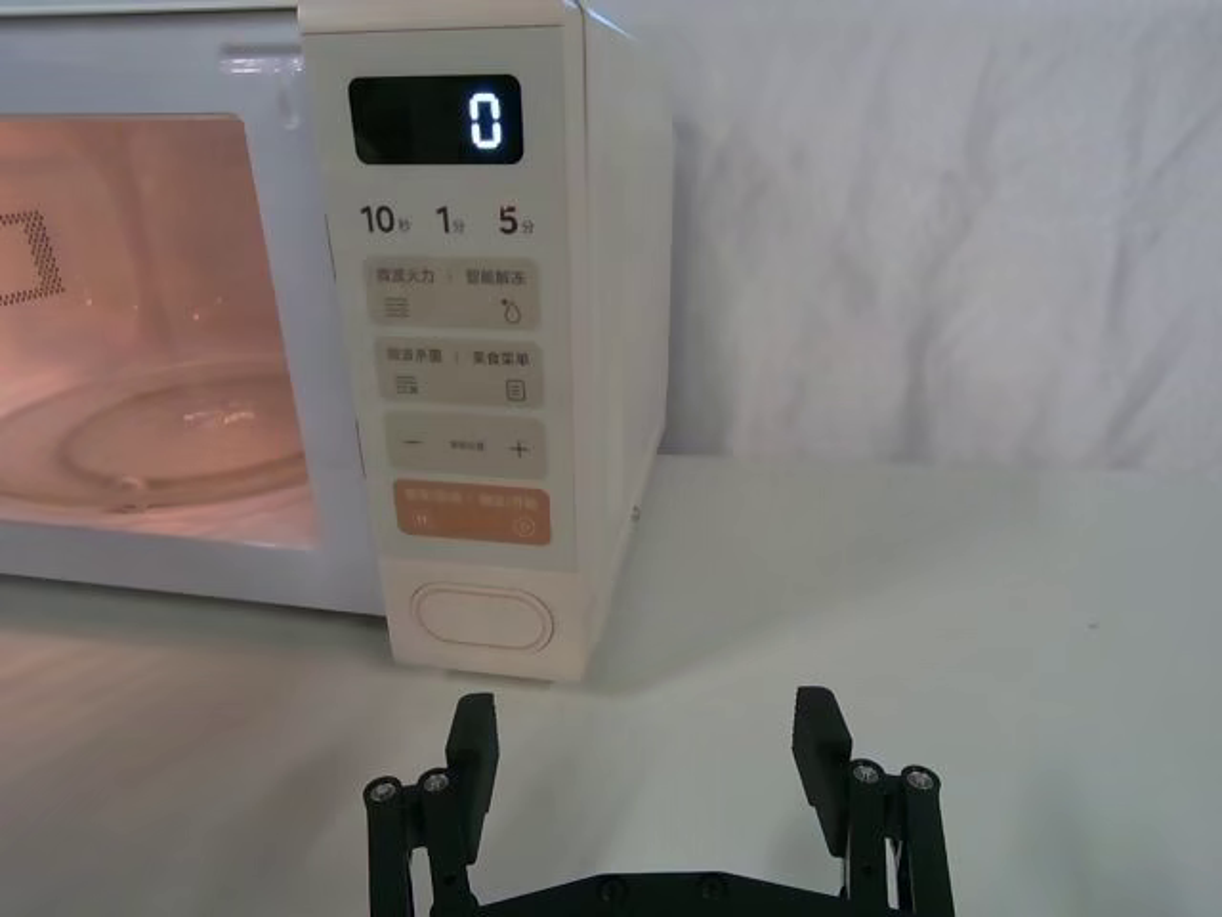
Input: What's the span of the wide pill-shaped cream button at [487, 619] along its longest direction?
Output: About 5.8cm.
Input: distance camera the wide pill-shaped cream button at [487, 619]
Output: About 29.4cm.
